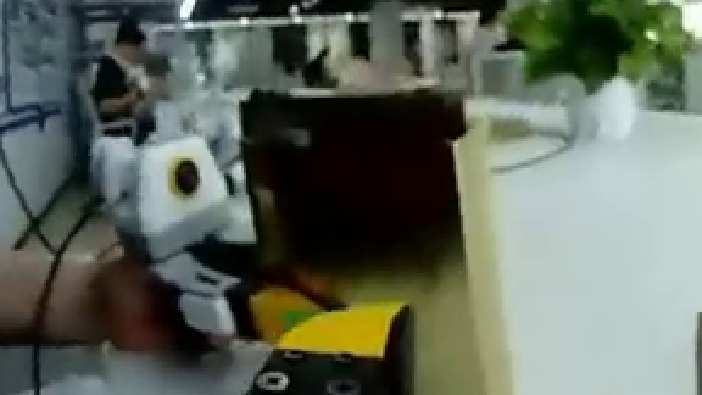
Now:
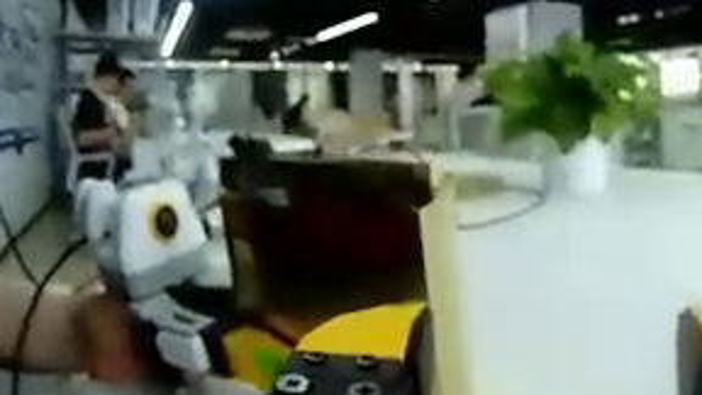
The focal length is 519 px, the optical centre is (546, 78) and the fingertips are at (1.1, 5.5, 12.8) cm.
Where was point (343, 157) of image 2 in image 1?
[367, 93]
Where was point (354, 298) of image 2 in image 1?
[384, 246]
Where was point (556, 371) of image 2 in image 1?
[590, 321]
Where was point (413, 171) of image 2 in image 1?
[444, 100]
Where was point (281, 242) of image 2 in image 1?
[303, 192]
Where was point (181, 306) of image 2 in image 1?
[204, 265]
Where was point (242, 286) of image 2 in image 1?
[266, 241]
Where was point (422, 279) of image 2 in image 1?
[457, 224]
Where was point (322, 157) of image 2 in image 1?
[348, 93]
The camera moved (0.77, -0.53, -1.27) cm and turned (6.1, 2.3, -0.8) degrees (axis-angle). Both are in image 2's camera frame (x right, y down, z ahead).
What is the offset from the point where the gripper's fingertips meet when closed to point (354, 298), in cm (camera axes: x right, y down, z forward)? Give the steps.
Same point in image 1: (384, 246)
Lens distortion: too large to triangulate
Depth ≈ 21.4 cm
Right of the camera ≈ -9.0 cm
Down from the camera ≈ 10.3 cm
From the fingertips = (right, down, depth) - fingertips = (-9.0, 10.3, 21.4) - (1.1, 5.5, 12.8) = (-10.1, 4.8, 8.6) cm
Between the fingers? no
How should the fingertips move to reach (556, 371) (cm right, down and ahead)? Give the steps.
Same point in image 1: (590, 321)
Lens distortion: too large to triangulate
Depth ≈ 33.3 cm
Right of the camera ≈ 0.7 cm
Down from the camera ≈ 21.3 cm
From the fingertips = (right, down, depth) - fingertips = (0.7, 21.3, 33.3) - (1.1, 5.5, 12.8) = (-0.4, 15.8, 20.5) cm
Between the fingers? no
